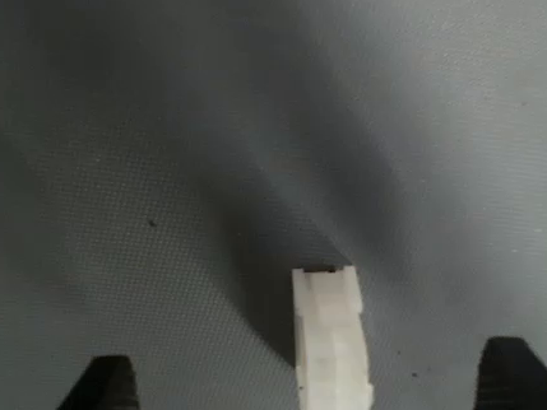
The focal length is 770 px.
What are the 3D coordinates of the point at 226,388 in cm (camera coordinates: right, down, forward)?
(-0.9, 3.6, 15.2)

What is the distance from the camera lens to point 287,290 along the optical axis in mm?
145

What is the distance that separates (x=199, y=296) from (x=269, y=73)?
0.045m

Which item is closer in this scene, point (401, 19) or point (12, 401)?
point (401, 19)

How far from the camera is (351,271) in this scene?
0.142m

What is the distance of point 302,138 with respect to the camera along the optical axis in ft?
0.432

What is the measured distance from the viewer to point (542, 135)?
132 mm

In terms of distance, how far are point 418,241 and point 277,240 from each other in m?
0.026

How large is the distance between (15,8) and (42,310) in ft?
0.186

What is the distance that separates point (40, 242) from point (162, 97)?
1.42 inches

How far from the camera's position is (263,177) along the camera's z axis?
0.135 metres

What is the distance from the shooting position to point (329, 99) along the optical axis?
0.129 metres

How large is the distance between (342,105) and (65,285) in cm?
6.1

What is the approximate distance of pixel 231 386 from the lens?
15.3cm

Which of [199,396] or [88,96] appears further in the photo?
[199,396]

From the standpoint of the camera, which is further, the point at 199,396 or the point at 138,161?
the point at 199,396

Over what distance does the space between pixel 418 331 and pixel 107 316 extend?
0.196 feet

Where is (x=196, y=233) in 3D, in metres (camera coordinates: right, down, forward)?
(-0.014, 0.005, 0.140)

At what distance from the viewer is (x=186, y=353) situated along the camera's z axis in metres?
0.152

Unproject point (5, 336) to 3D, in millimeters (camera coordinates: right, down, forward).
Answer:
(-51, 25, 149)

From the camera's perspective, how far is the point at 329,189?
0.136 metres
